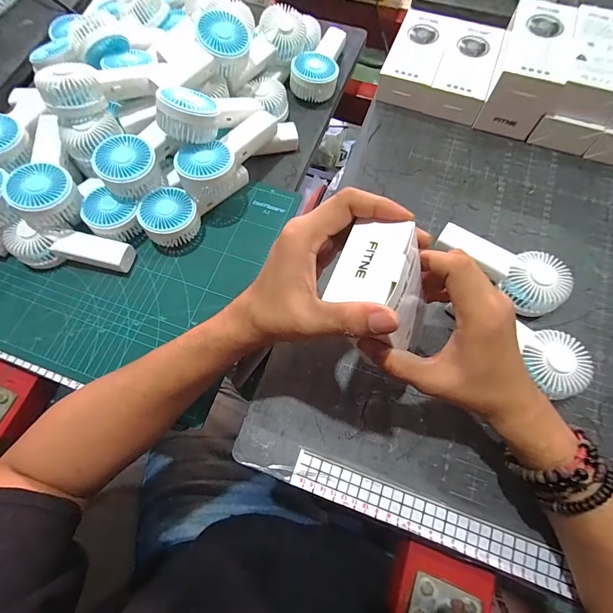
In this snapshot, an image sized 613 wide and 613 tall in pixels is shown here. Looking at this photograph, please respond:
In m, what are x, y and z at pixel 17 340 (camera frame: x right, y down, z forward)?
(-0.318, 0.038, 0.378)

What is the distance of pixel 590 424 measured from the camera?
34.4cm

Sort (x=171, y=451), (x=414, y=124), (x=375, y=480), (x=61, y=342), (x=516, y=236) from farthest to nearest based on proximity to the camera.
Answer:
(x=171, y=451), (x=414, y=124), (x=516, y=236), (x=61, y=342), (x=375, y=480)

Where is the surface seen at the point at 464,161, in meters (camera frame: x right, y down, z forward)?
(0.206, -0.190, 0.461)

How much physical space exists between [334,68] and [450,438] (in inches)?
19.01

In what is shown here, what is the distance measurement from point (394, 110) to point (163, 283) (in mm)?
396

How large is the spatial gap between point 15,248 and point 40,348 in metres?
0.120

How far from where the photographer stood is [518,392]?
0.267 meters

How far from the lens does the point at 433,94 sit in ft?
1.525

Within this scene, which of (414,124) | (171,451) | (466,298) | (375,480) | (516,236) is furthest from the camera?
(171,451)

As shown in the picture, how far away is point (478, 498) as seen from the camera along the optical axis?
1.051ft

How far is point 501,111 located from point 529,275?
9.09 inches

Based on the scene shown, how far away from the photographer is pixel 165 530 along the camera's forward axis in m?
0.478

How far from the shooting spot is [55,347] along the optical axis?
37.2 centimetres

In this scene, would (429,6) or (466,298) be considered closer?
(466,298)

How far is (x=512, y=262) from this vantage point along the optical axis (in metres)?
0.375

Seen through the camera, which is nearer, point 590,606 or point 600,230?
point 590,606

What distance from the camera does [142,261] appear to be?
1.340ft

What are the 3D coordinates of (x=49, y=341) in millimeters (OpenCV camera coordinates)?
(-281, 39, 374)

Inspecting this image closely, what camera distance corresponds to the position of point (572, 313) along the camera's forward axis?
0.386 meters

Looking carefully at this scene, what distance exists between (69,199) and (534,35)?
57.7 cm

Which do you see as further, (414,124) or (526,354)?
(414,124)

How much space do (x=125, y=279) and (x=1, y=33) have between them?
537mm
